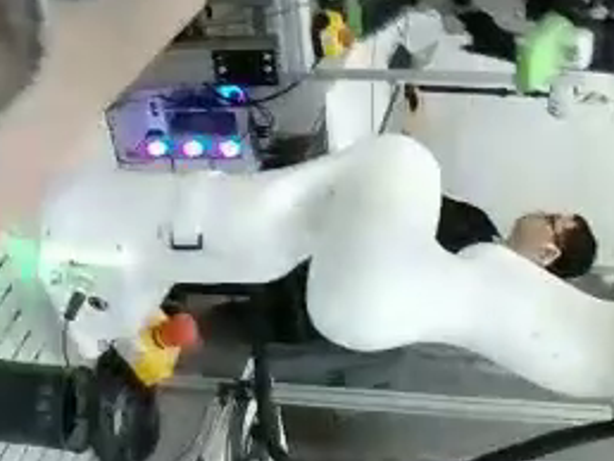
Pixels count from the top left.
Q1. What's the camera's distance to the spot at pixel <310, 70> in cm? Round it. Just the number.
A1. 193

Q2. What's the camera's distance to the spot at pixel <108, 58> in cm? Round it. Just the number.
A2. 71

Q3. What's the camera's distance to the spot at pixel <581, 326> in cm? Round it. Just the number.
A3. 77

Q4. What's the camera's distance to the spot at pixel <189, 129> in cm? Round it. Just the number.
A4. 235

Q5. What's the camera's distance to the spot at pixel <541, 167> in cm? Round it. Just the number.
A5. 360

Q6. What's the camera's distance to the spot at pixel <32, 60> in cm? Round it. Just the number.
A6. 46

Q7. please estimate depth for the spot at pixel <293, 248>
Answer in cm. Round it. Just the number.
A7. 83

